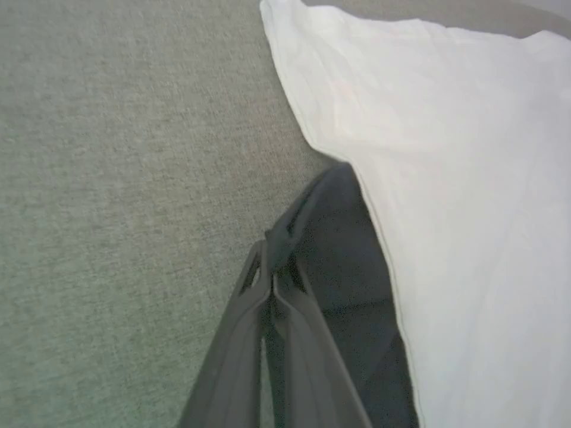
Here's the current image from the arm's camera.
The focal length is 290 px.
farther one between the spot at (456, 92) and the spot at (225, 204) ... The spot at (456, 92).
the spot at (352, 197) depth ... 5.7 in.
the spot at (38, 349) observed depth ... 3.7 in.
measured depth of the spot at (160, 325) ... 4.2 in.
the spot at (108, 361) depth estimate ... 3.9 in.
